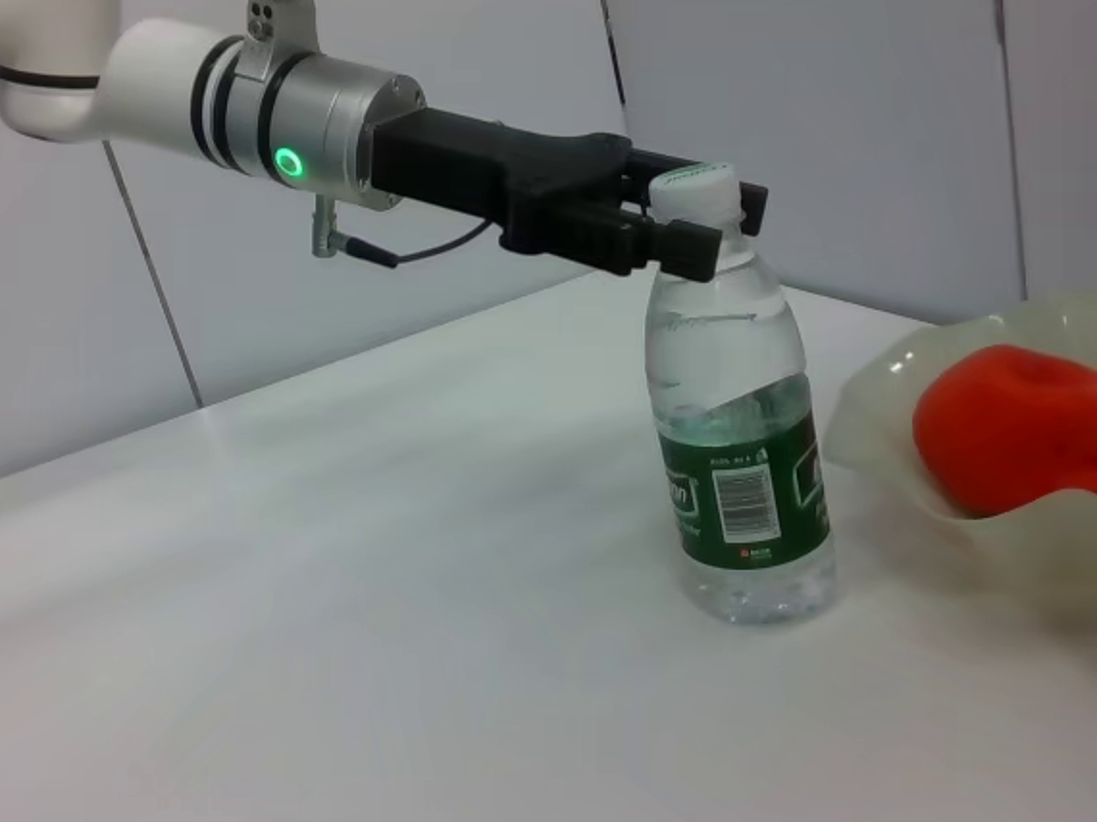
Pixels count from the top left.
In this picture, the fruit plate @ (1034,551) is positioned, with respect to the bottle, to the right.
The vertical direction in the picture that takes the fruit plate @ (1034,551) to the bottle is up.
